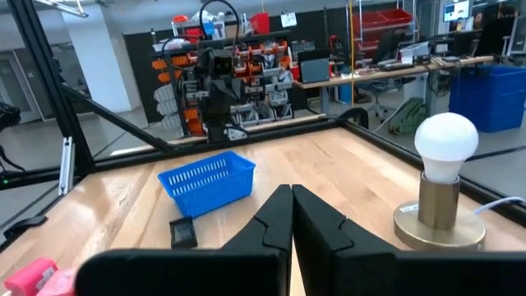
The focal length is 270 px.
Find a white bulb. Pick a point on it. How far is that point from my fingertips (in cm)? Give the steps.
Where the fingertips would meet: at (290, 194), depth ≈ 10.9 cm
White bulb: at (446, 136), depth ≈ 27.3 cm
Ahead = object depth − fingertip depth = 27.3 − 10.9 = 16.4 cm
Right of the fingertips ≈ 17.9 cm
Down from the fingertips ≈ -3.1 cm
Straight-line distance = √(ahead² + right² + down²) = √(16.4² + 17.9² + (-3.1)²) = 24.5 cm
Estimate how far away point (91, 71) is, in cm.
421.5
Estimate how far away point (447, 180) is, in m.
0.297
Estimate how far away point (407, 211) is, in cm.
35.3
